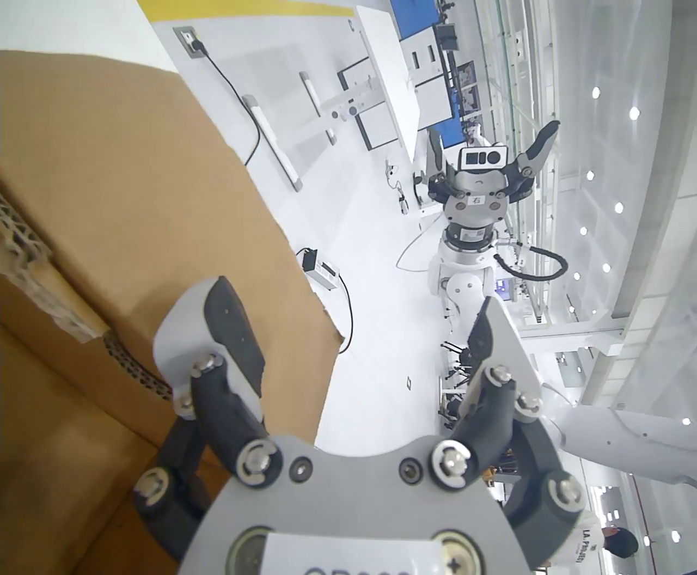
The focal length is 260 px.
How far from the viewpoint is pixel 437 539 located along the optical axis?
4.6 centimetres

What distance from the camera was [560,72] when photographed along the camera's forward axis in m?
4.58

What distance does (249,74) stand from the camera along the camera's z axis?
4.016 ft

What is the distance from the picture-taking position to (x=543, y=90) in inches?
195.15

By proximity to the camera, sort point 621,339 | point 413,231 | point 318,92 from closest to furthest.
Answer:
1. point 318,92
2. point 413,231
3. point 621,339

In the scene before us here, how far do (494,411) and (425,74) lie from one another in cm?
281.2

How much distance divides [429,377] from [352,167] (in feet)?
8.81

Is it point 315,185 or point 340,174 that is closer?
point 315,185

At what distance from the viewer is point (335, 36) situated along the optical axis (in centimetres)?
227.9

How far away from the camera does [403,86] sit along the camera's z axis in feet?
4.16

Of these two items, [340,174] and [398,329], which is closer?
[340,174]

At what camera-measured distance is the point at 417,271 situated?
3.62 meters

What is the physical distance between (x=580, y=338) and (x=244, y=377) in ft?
25.64

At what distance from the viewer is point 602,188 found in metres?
5.05

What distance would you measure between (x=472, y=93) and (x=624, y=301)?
18.300 ft

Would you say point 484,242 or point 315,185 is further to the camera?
point 315,185

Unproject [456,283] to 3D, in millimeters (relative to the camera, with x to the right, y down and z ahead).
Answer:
(151, -6, 387)

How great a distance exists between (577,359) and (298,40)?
27.209 feet

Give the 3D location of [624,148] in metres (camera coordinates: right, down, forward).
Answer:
(4.877, -2.531, 4.255)

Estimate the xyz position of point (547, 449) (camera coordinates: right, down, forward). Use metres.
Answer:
(0.055, 0.046, 0.070)

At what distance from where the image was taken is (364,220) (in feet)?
7.43

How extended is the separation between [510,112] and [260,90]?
21.800ft

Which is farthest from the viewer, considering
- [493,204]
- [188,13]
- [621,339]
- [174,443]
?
[621,339]
